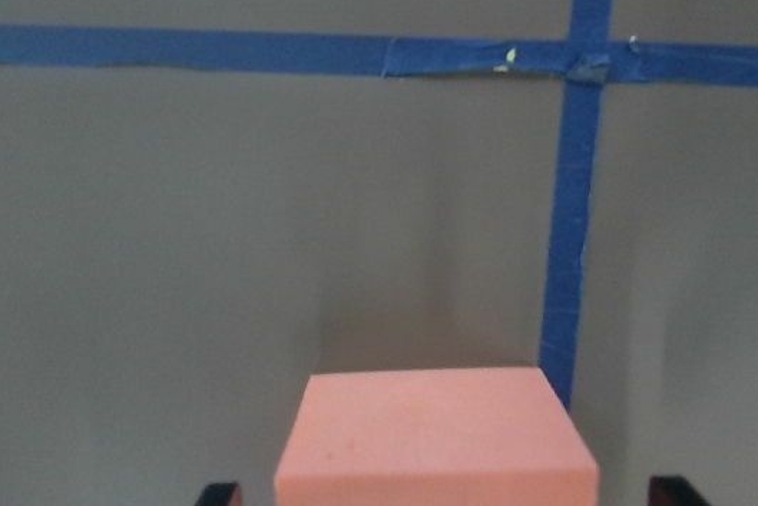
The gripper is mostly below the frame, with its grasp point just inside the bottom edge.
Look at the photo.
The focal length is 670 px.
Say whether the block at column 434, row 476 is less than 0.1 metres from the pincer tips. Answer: yes
